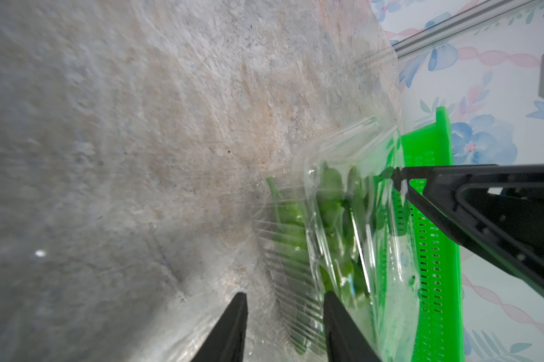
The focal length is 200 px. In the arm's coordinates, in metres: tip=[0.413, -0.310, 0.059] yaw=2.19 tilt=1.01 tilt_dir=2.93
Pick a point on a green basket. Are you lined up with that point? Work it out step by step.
Green basket: at (426, 142)
Spot straight below the gripper: (232, 280)
Gap right in the picture: about 0.231 m
Gap up in the picture: about 0.120 m
Picture right, in the arm's axes = (cos(yaw), sin(yaw)) = (cos(2.19), sin(2.19)) = (-0.580, 0.814)
Picture up, in the arm's axes = (-sin(yaw), cos(yaw)) = (-0.814, -0.580)
Move = gap right * picture right + gap up * picture up = 0.231 * (-0.580, 0.814) + 0.120 * (-0.814, -0.580) = (-0.232, 0.118) m
New position = tip + move = (0.413, -0.310) + (-0.232, 0.118) = (0.181, -0.192) m
Distance to move = sqrt((-0.232)^2 + 0.118^2) = 0.260 m
Lined up (within 0.02 m)? 0.260 >= 0.02, so no
